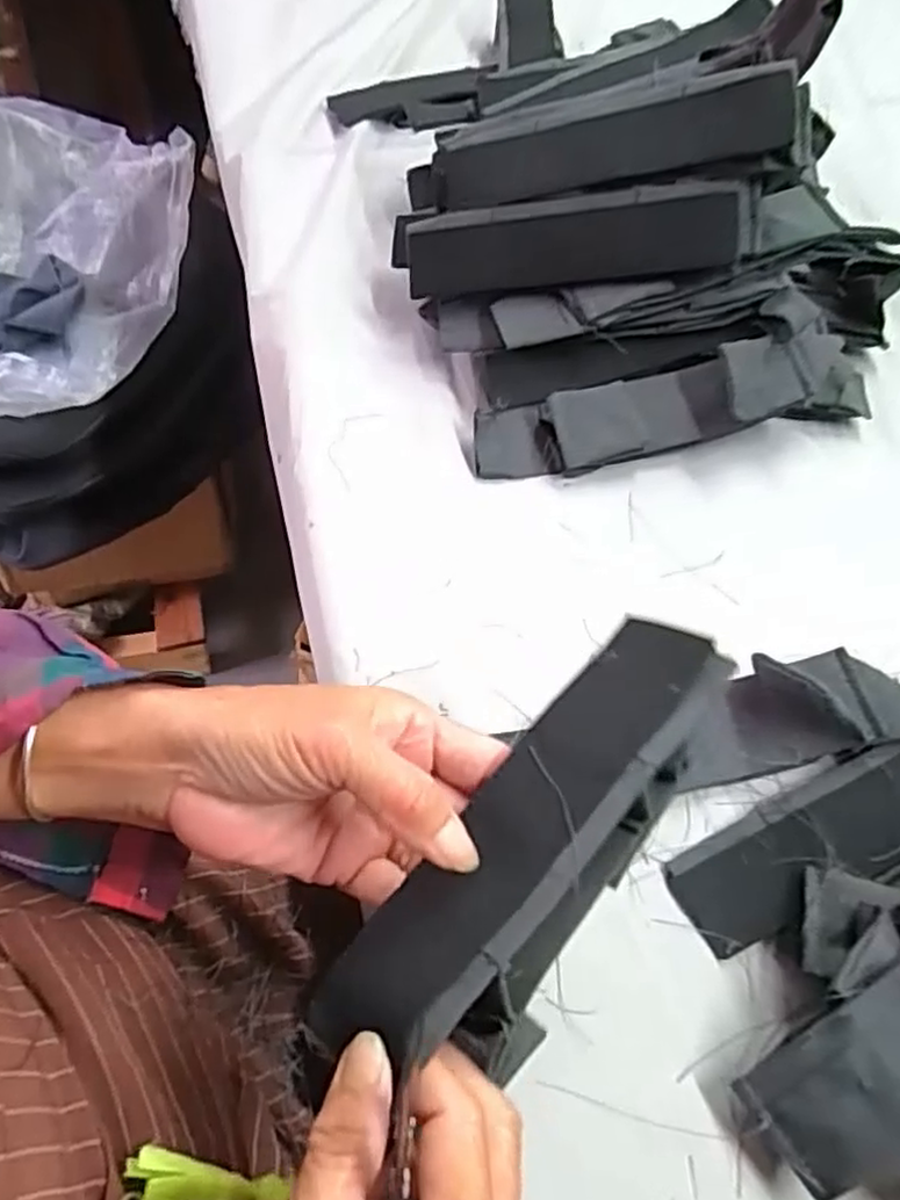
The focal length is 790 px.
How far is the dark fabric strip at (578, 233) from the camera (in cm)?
46.4
